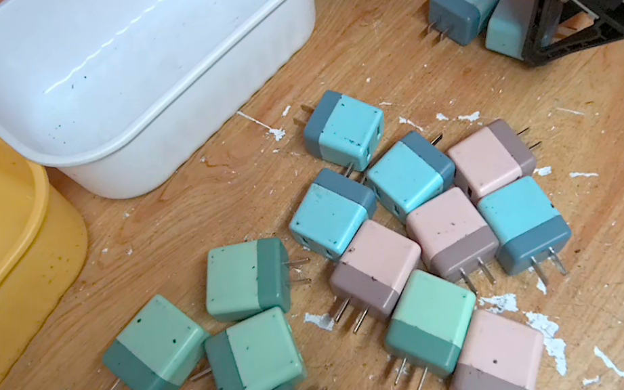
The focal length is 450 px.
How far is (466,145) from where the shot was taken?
0.961 ft

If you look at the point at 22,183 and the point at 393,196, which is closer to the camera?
the point at 393,196

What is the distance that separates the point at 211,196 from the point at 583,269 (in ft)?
0.839

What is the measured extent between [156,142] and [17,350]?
0.476ft

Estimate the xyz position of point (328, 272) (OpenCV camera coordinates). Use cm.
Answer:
(1.3, 4.8, 29.6)

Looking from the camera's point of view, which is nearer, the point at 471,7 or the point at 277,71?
the point at 471,7

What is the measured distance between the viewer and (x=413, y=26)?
38.4 cm

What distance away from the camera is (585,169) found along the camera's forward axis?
0.297 metres

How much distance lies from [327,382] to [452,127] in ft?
0.624

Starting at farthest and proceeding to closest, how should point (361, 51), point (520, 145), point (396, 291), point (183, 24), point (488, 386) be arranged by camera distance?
point (183, 24) → point (361, 51) → point (520, 145) → point (396, 291) → point (488, 386)

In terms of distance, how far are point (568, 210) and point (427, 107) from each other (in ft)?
0.405

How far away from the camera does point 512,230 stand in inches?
10.20

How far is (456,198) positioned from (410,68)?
12.9cm

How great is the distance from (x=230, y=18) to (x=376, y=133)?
0.179 m

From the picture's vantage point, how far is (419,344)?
0.784 ft

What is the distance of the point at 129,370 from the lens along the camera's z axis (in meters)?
0.263

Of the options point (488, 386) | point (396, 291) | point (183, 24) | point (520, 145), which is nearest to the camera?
point (488, 386)

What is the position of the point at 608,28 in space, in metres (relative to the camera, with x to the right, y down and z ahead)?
(0.195, -0.102, 0.284)

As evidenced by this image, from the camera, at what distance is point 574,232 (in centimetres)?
27.7

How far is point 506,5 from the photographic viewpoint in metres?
0.345

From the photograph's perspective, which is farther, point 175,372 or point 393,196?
point 393,196

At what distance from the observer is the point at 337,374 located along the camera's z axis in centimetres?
26.5

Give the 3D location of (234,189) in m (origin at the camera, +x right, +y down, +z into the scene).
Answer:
(-0.052, -0.002, 0.338)
